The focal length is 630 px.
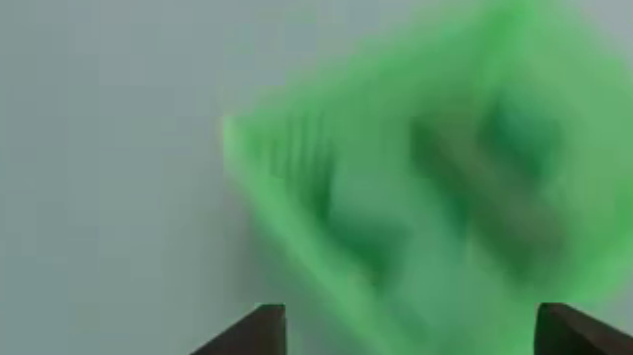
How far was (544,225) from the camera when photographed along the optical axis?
0.26 m

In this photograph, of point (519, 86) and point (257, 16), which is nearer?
point (519, 86)

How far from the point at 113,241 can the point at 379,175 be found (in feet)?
0.35

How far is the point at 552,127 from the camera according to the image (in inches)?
10.16

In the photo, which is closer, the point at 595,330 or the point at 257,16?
the point at 595,330

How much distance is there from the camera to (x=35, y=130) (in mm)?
249

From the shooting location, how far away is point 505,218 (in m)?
0.25

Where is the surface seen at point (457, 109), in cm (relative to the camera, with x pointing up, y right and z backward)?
(2.9, 6.2, -27.3)

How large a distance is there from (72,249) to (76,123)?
0.05 m

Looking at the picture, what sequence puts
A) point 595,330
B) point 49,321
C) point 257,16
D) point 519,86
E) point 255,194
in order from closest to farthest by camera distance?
1. point 595,330
2. point 255,194
3. point 49,321
4. point 519,86
5. point 257,16

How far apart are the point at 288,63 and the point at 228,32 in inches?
1.22

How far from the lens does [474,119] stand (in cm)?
27.2

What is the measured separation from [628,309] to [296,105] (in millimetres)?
174

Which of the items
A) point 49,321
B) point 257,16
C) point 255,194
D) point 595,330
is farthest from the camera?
point 257,16

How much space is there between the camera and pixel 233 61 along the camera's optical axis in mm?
287

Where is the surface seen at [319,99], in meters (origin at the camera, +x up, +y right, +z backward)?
(0.025, 0.001, -0.210)

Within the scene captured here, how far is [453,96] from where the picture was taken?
10.55 inches

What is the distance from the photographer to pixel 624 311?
0.26 metres

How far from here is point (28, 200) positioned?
9.19 inches

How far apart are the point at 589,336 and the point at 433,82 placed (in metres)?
0.17

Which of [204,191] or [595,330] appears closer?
[595,330]

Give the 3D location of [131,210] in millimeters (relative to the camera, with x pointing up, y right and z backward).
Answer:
(-13, -70, -240)
